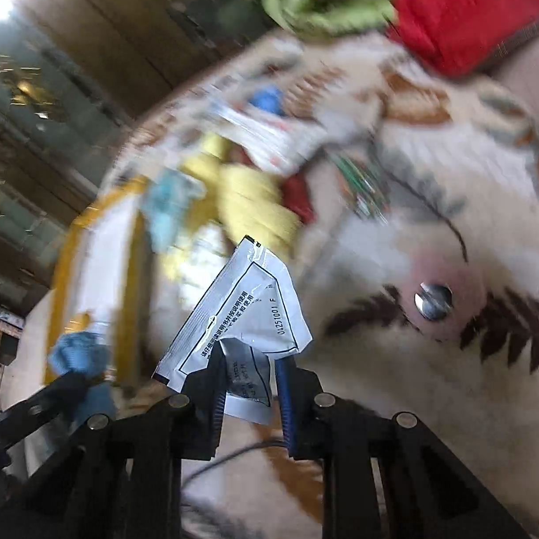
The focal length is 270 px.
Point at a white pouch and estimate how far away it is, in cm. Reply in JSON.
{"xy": [250, 309], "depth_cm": 11.2}
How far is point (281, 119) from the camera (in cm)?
23.2
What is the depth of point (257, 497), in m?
0.14
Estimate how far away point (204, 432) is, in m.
0.07
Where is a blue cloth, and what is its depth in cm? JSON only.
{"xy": [76, 351], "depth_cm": 13.6}
